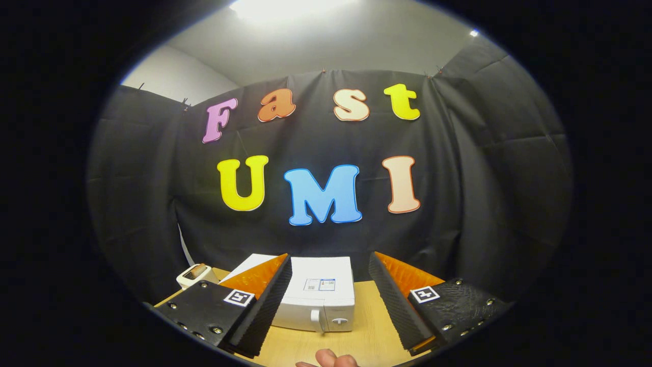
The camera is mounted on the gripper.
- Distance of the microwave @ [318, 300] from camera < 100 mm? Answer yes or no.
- No.
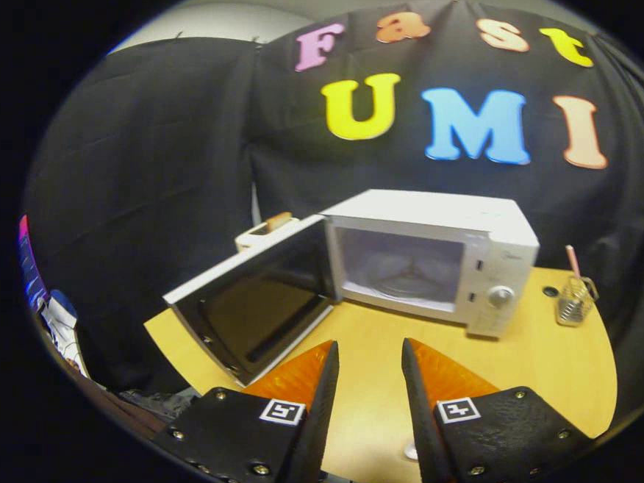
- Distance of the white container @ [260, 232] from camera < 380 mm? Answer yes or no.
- No.
